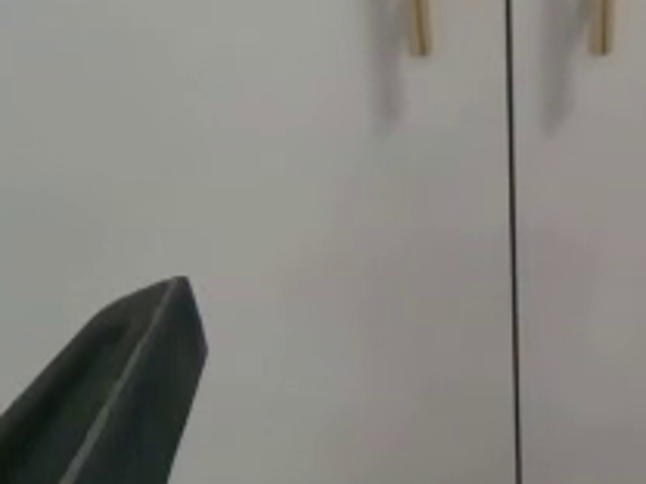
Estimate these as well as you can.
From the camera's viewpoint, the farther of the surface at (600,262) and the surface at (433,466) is the surface at (433,466).
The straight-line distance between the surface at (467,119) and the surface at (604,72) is 0.063 m.
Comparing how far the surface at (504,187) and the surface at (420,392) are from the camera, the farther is the surface at (420,392).
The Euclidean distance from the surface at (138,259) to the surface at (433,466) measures 0.196 m.
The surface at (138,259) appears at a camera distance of 0.518 m.
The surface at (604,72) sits 0.434 m from the camera.
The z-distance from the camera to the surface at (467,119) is 0.453 m.
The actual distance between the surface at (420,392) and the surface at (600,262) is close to 0.123 m.
